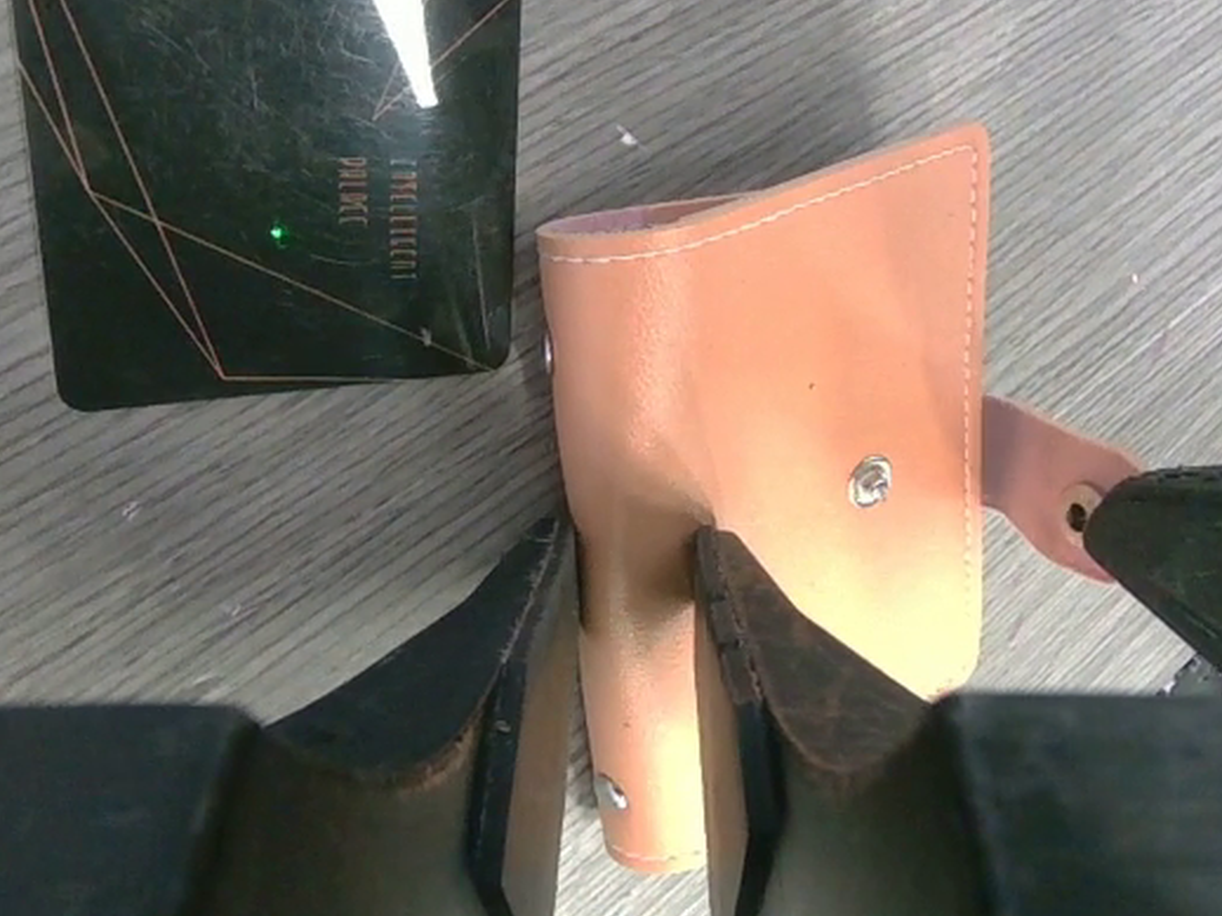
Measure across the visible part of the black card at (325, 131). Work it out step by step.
Real size ≈ 5.3 cm
Edges: (27, 131), (514, 131)
Apparent size = 514 − 27 = 487 px
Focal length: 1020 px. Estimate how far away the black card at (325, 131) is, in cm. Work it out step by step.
Distance = focal length × real size ÷ apparent size = 1020 × 5.3 ÷ 487 = 11.1 cm
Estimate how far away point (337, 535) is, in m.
0.132
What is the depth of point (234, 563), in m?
0.126
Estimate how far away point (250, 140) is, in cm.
11.2
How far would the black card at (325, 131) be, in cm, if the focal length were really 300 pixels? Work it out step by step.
Distance = focal length × real size ÷ apparent size = 300 × 5.3 ÷ 487 = 3.3 cm
